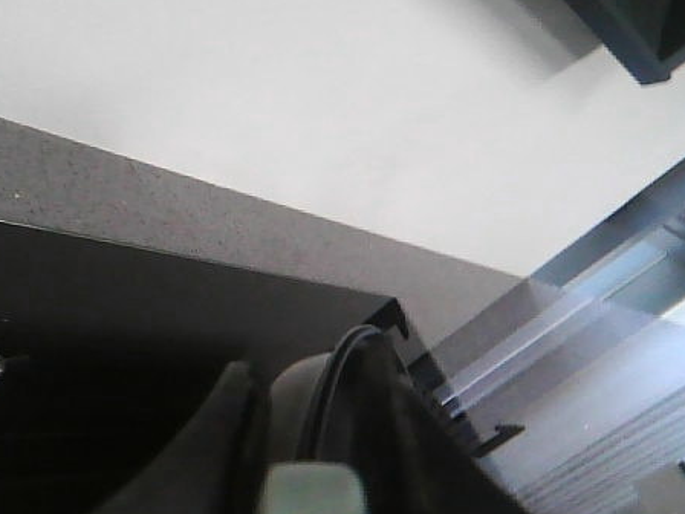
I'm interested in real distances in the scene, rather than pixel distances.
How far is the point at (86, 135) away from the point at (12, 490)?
29.1 cm
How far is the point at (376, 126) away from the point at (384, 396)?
59.3 cm
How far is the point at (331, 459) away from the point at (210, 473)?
4.4 cm
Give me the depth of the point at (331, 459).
12.7 cm
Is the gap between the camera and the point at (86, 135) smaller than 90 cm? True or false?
true
